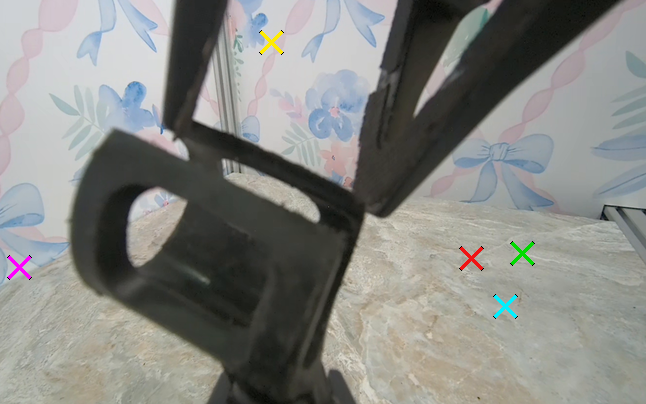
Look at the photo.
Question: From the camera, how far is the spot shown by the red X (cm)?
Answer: 43.5 centimeters

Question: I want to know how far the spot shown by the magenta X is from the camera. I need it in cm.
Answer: 42.6 centimeters

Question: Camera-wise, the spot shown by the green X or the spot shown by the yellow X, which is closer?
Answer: the spot shown by the green X

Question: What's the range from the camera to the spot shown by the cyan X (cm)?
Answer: 35.7 centimeters

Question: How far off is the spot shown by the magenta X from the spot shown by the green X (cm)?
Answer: 68.4 centimeters

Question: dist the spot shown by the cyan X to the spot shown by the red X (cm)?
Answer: 8.4 centimeters

